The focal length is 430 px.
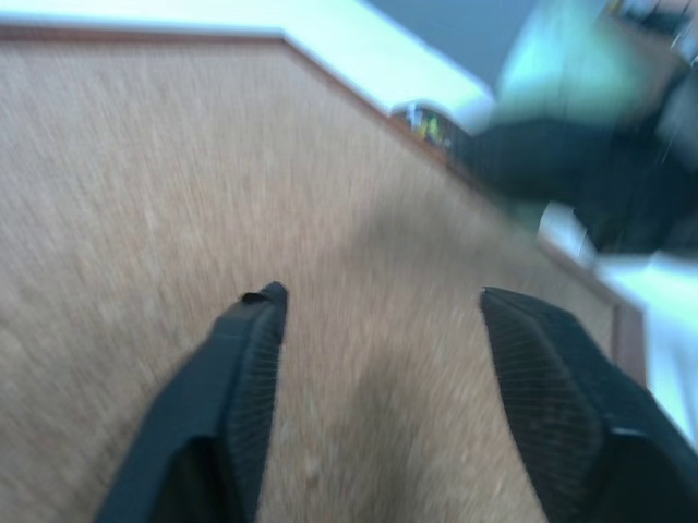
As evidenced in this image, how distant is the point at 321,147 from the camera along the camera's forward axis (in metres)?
0.257

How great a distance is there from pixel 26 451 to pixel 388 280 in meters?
0.137

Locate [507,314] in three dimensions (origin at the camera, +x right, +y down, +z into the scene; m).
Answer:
(0.032, 0.010, 0.088)

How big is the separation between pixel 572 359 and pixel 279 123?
0.224 meters

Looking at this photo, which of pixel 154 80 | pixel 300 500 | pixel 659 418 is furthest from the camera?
pixel 154 80

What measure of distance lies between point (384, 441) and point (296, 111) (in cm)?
21.4

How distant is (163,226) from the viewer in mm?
154

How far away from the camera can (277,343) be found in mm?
95

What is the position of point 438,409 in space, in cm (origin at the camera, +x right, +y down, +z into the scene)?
(3.1, 5.2, 15.2)

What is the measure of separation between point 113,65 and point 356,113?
159 mm

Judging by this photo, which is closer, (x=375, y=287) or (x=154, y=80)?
(x=375, y=287)

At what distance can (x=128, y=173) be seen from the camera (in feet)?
0.541

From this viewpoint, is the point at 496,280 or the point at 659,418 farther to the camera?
the point at 496,280

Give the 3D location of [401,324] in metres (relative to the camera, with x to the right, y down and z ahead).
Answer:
(0.021, 0.025, 0.175)

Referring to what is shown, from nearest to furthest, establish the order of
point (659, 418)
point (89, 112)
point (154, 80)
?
point (659, 418), point (89, 112), point (154, 80)

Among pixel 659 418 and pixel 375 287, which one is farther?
pixel 375 287

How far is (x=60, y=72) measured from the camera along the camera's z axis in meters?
0.187

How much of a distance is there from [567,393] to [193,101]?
0.736 ft

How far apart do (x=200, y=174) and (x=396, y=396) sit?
12.3cm

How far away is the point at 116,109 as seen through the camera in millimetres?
189

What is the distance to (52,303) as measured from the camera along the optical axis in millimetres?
115

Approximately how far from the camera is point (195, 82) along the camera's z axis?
240 mm

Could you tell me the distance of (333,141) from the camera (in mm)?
269
